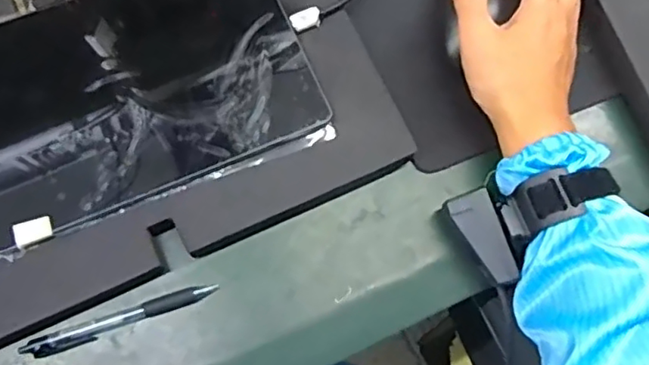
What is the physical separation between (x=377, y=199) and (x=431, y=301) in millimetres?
86

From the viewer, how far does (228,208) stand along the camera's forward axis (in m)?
0.411

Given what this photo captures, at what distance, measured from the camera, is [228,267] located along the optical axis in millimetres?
424

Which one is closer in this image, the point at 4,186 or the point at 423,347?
the point at 4,186

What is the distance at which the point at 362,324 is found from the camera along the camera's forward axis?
42.3 cm

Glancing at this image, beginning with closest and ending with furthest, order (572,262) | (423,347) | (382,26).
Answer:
(572,262) < (382,26) < (423,347)

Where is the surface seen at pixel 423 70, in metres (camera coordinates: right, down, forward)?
(0.080, -0.091, 0.487)

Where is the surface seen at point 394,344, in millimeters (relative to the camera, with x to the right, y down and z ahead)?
(132, 308, 1122)

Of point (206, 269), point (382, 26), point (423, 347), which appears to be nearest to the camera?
point (206, 269)

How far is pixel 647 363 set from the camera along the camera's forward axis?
1.150 ft

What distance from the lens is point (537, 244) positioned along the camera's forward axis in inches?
15.76

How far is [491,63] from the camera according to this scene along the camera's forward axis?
0.419 meters

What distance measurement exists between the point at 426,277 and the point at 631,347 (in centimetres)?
13.7

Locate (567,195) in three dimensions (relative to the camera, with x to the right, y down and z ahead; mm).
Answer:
(156, 8, 389)

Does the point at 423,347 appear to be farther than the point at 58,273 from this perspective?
Yes

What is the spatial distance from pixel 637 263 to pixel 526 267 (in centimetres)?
7.2

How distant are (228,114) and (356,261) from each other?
143mm

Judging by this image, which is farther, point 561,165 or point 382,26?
point 382,26

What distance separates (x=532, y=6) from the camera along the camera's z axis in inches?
16.91

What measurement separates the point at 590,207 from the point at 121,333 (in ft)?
1.068

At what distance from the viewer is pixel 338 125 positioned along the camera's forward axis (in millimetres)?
432

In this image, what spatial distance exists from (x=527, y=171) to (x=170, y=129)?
0.246 m

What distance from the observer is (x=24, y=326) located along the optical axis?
38.1 cm
